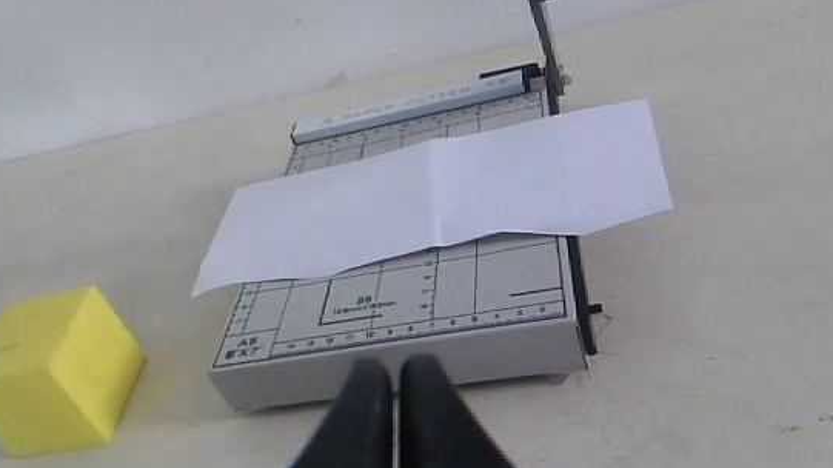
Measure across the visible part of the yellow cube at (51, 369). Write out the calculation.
True size ≈ 9.2 cm
Edge pixels: (2, 315), (113, 437)
Size in the image = sqrt((113 - 2)^2 + (437 - 315)^2) = 165 px
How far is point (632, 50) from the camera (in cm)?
55.6
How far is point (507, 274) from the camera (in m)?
0.352
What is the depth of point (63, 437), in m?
0.404
